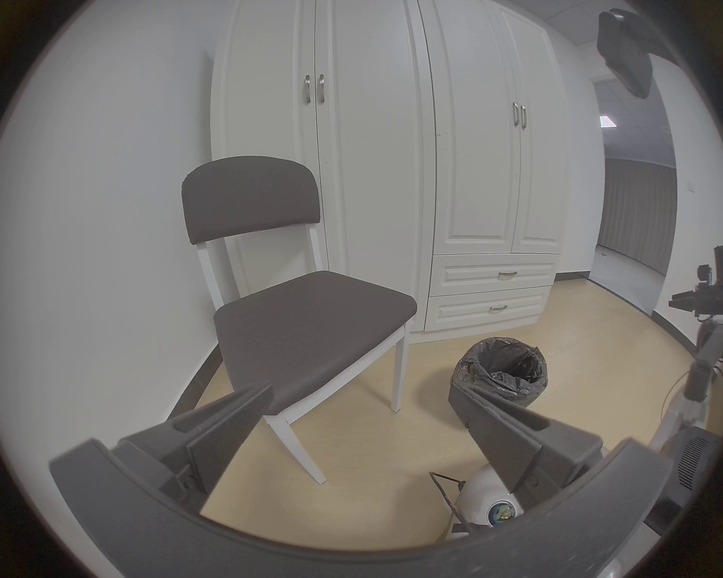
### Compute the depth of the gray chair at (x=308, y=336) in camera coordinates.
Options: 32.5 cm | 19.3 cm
32.5 cm

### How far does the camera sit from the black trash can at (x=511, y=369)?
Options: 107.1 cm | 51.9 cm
51.9 cm

